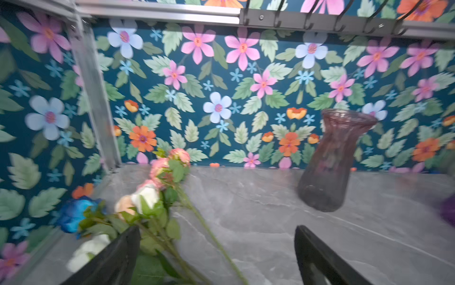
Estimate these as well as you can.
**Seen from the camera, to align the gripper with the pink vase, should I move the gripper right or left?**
right

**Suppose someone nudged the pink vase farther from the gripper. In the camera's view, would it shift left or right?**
right

